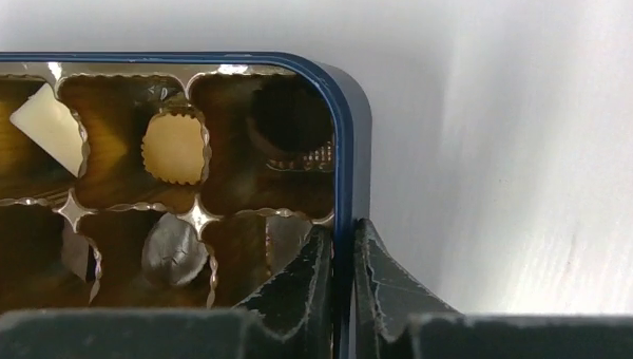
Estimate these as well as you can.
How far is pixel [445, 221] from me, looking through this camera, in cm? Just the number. 17.5
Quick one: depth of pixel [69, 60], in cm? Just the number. 13.5
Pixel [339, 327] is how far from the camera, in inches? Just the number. 4.8
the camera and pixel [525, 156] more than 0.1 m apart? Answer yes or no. Yes
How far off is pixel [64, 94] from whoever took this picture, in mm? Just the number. 144
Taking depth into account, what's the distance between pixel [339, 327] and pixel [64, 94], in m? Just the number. 0.108
